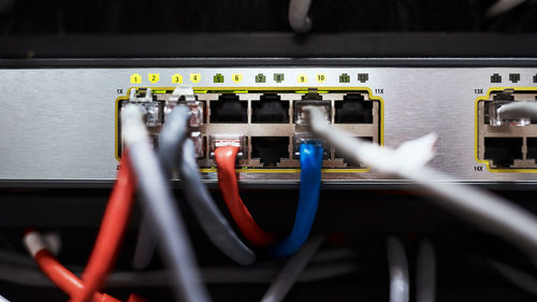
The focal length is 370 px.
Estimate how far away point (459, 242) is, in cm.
17.0
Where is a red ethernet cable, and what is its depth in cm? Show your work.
Pixel: (235, 198)
Edges: (217, 147), (258, 245)
Apparent span = sqrt((258 - 217)^2 + (245 - 147)^2) = 106 px
True span ≈ 3.3 cm
Distance = focal length * true span / apparent span = 370 * 3.3 / 106 = 11.5 cm
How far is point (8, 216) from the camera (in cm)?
13.7
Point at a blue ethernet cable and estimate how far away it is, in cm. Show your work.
Pixel: (304, 199)
Edges: (291, 254), (318, 142)
Apparent span = sqrt((318 - 291)^2 + (254 - 142)^2) = 115 px
True span ≈ 3.6 cm
Distance = focal length * true span / apparent span = 370 * 3.6 / 115 = 11.6 cm
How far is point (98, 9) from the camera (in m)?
0.157
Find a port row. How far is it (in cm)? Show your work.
Pixel: (271, 125)
Edges: (118, 118), (378, 125)
Apparent span = sqrt((378 - 118)^2 + (125 - 118)^2) = 260 px
True span ≈ 9.3 cm
Distance = focal length * true span / apparent span = 370 * 9.3 / 260 = 13.2 cm
